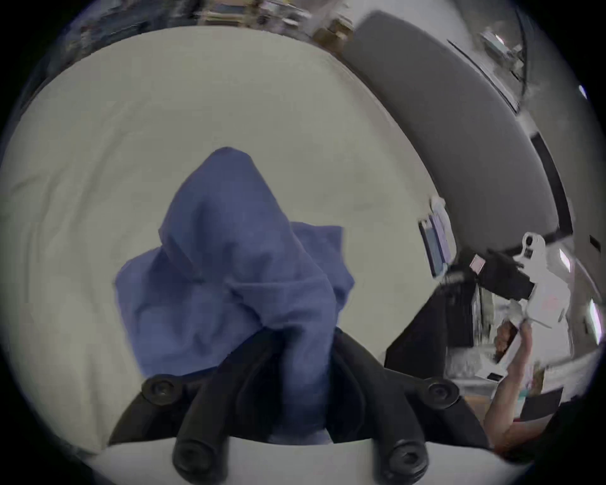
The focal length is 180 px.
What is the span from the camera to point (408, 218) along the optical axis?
0.396 meters

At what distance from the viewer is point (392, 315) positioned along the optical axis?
0.290 m

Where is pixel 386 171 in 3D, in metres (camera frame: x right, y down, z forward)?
(0.218, -0.188, 0.413)

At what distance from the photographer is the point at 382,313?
0.278 metres

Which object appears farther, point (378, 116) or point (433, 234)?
point (378, 116)

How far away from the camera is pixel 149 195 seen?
0.159 metres

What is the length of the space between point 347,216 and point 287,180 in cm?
11.3

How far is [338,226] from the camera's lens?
10.85 inches

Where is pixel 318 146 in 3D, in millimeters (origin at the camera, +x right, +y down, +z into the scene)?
(29, -188, 314)

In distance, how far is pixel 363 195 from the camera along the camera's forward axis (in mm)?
330

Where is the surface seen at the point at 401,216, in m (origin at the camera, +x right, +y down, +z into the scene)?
(0.229, -0.063, 0.379)

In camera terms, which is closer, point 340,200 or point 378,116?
point 340,200

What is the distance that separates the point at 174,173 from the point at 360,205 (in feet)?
0.996

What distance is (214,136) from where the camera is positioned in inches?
8.66

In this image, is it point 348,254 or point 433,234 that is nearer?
point 348,254

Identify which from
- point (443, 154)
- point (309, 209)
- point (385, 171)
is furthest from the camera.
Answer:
point (443, 154)

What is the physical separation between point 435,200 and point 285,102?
524 millimetres

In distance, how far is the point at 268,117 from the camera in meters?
0.280

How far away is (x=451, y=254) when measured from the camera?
1.526 feet

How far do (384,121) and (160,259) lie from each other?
802 mm

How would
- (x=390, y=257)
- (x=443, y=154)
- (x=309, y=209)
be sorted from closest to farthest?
(x=309, y=209)
(x=390, y=257)
(x=443, y=154)

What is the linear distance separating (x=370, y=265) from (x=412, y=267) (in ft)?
0.468

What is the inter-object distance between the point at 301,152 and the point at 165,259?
0.863ft
